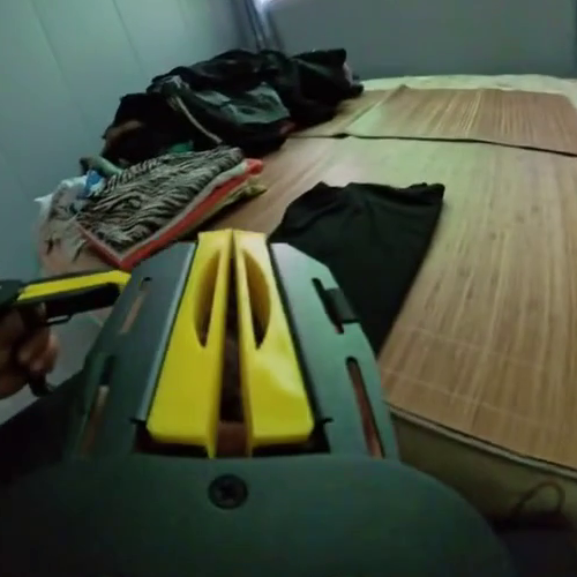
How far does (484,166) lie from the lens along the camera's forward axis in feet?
2.109

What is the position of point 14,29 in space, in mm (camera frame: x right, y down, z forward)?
(-1570, -1505, 1022)

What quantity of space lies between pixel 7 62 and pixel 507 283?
2409 mm

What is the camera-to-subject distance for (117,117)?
1.066m

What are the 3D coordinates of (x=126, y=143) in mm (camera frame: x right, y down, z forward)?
(-610, -548, 1040)

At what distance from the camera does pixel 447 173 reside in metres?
0.658

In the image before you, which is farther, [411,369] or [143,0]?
[143,0]

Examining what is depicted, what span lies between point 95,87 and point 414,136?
1.991 m

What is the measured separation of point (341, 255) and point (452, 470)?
0.344 meters

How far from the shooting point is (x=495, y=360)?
1.089ft

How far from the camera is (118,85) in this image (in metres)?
1.704

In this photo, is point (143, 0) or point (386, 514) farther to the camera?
point (143, 0)

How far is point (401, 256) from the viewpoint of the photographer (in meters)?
0.487

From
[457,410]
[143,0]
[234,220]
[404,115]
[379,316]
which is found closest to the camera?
[457,410]

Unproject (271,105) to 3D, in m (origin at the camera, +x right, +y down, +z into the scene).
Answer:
(-0.043, -0.637, 1.014)

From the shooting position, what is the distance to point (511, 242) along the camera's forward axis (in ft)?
1.501

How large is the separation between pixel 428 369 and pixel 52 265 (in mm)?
1163

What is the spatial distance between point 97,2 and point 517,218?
2537 mm

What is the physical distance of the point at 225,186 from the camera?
0.712 metres

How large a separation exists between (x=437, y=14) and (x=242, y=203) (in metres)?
2.041

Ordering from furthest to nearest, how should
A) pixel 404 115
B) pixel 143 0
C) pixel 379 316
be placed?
pixel 143 0
pixel 404 115
pixel 379 316

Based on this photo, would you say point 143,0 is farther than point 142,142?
Yes

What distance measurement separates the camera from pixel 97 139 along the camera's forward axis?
68.33 inches
